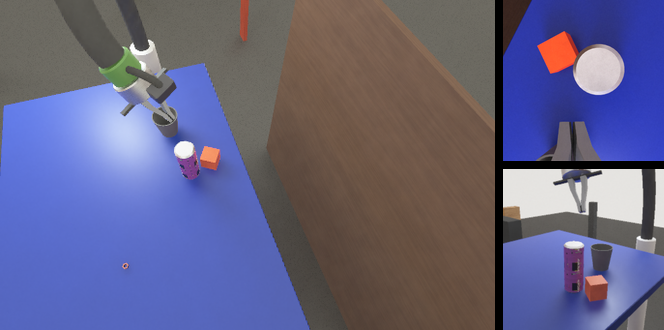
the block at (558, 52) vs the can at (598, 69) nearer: The can
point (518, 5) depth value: 102 cm
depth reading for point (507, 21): 101 cm
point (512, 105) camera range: 38 cm
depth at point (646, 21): 34 cm
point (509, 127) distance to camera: 38 cm
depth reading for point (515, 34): 37 cm
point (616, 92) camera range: 36 cm
